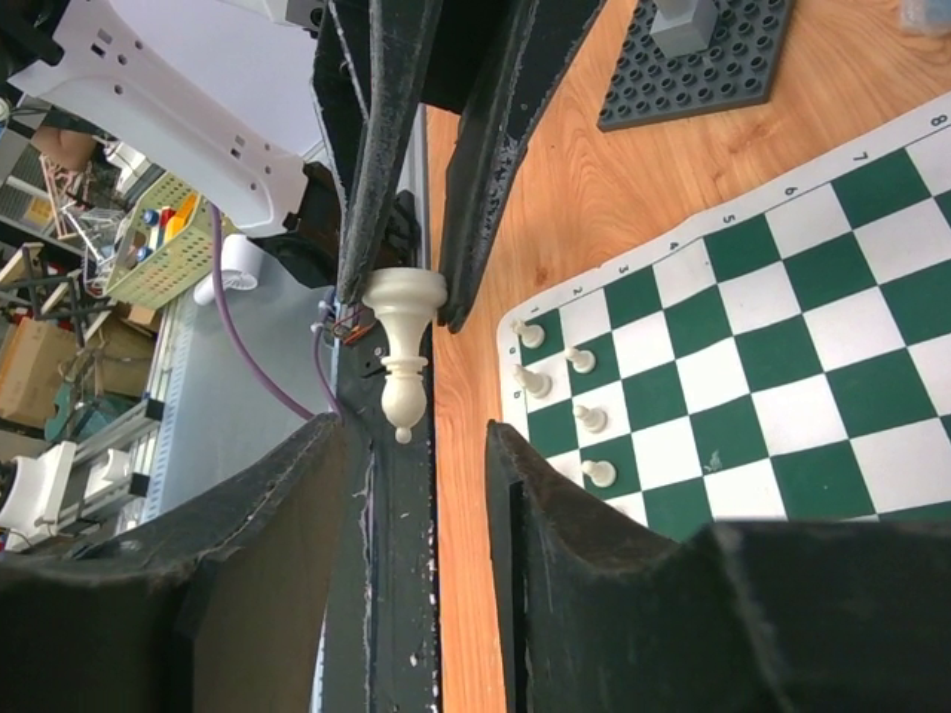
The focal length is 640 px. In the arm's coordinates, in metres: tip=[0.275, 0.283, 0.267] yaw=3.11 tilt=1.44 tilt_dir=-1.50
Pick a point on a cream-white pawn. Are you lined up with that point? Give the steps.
Cream-white pawn: at (599, 471)
Going straight down, the gripper lands at: (412, 429)
Error right in the picture ≈ -0.070 m, ignoring height (the point only appears right of the landing spot because of the viewpoint)
Error up in the picture ≈ 0.073 m, ignoring height (the point only appears below the landing spot because of the viewpoint)
Picture right, in the arm's axes = (cos(yaw), sin(yaw)) = (cos(3.11), sin(3.11)) = (-1.000, 0.032)
Picture up, in the arm's axes = (-sin(yaw), cos(yaw)) = (-0.032, -1.000)
Move = error right × picture right + error up × picture up = -0.070 × (-1.000, 0.032) + 0.073 × (-0.032, -1.000) = (0.068, -0.075) m
New position = tip + move = (0.275, 0.283) + (0.068, -0.075) = (0.343, 0.208) m
Length of the move = √(0.068² + (-0.075)²) = 0.101 m
Lined up (within 0.02 m)? 0.101 ≥ 0.02, so no
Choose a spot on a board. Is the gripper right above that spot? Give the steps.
Board: at (826, 334)
Going straight down, the gripper lands at: (412, 429)
Error right in the picture ≈ 0.066 m
Error up in the picture ≈ 0.117 m
Picture right, in the arm's axes = (cos(yaw), sin(yaw)) = (cos(3.11), sin(3.11)) = (-1.000, 0.032)
Picture up, in the arm's axes = (-sin(yaw), cos(yaw)) = (-0.032, -1.000)
Move = error right × picture right + error up × picture up = 0.066 × (-1.000, 0.032) + 0.117 × (-0.032, -1.000) = (-0.070, -0.115) m
New position = tip + move = (0.275, 0.283) + (-0.070, -0.115) = (0.205, 0.168) m
Length of the move = √((-0.070)² + (-0.115)²) = 0.135 m
Lined up (within 0.02 m)? 0.135 ≥ 0.02, so no
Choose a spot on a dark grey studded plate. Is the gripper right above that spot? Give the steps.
Dark grey studded plate: at (718, 80)
Going straight down, the gripper lands at: (412, 429)
Error right in the picture ≈ 0.059 m
Error up in the picture ≈ 0.321 m
Picture right, in the arm's axes = (cos(yaw), sin(yaw)) = (cos(3.11), sin(3.11)) = (-1.000, 0.032)
Picture up, in the arm's axes = (-sin(yaw), cos(yaw)) = (-0.032, -1.000)
Move = error right × picture right + error up × picture up = 0.059 × (-1.000, 0.032) + 0.321 × (-0.032, -1.000) = (-0.069, -0.319) m
New position = tip + move = (0.275, 0.283) + (-0.069, -0.319) = (0.206, -0.036) m
Length of the move = √((-0.069)² + (-0.319)²) = 0.326 m
Lined up (within 0.02 m)? 0.326 ≥ 0.02, so no
